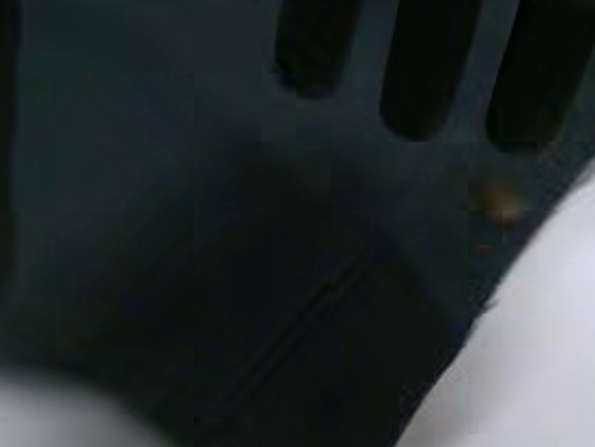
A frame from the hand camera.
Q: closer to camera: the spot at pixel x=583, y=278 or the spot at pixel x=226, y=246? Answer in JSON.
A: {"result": "spot at pixel x=226, y=246"}
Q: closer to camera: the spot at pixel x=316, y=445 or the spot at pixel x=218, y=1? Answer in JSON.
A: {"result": "spot at pixel x=316, y=445"}
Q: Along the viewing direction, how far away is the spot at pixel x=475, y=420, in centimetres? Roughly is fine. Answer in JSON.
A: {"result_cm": 25}
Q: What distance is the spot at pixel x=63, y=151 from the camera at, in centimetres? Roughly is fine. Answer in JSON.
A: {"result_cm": 24}
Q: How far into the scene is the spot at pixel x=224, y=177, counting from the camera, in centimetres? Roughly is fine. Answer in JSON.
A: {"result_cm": 26}
